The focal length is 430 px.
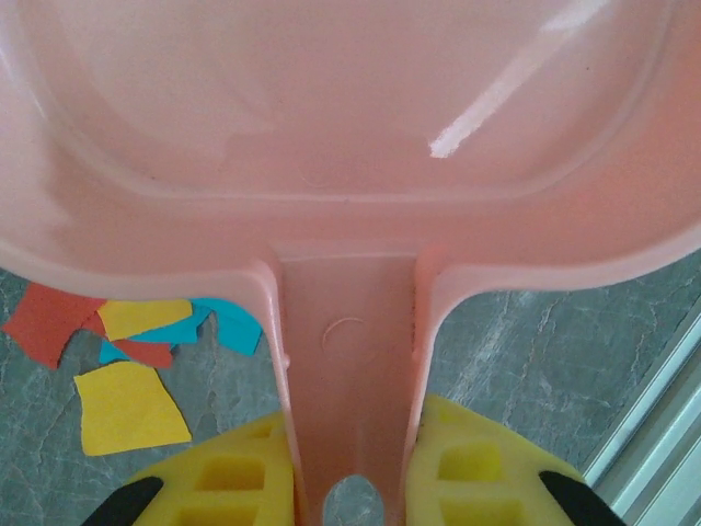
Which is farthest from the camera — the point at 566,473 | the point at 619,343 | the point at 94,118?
the point at 619,343

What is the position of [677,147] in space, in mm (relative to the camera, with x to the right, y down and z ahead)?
(57, -20, 73)

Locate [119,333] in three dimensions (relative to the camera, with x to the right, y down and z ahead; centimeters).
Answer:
(-12.9, 4.0, 24.6)

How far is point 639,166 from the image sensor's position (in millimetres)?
76

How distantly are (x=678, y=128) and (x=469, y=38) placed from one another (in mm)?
39

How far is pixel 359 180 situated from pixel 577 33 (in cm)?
4.8

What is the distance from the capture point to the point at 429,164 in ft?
0.28

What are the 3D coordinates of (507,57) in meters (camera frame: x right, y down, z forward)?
(0.030, -0.038, 0.079)

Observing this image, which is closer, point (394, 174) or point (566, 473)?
point (566, 473)

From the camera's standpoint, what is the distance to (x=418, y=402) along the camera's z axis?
0.07m

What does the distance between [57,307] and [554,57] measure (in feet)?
0.90

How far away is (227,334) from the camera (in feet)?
0.81

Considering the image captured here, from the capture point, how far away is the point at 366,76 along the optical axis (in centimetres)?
8.0

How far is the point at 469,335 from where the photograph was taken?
247 mm

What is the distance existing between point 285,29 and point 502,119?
4.4 cm

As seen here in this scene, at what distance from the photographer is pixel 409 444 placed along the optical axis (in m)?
0.07

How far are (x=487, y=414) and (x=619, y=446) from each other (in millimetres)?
80

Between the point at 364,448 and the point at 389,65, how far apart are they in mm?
68

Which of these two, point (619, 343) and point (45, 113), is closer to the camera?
point (45, 113)

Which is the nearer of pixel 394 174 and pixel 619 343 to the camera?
pixel 394 174

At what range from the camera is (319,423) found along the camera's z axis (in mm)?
70

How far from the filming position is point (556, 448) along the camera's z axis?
252 mm

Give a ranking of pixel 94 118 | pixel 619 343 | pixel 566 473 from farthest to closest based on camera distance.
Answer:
pixel 619 343 > pixel 94 118 > pixel 566 473
